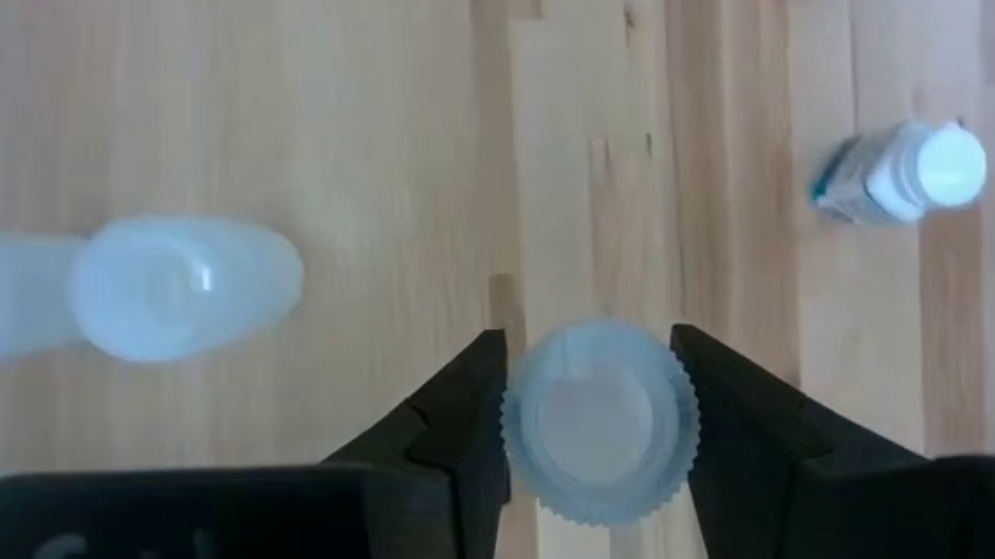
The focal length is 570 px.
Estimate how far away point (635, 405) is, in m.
0.084
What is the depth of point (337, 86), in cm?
17.7
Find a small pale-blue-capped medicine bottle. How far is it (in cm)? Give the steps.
Position in the image: (598, 445)
Edges: (599, 319), (599, 524)
Span in pixels = 524 - 319 = 205 px
True span: about 3.1 cm
Depth = focal length * true span / span in pixels = 570 * 3.1 / 205 = 8.6 cm
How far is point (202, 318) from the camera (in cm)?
13.0
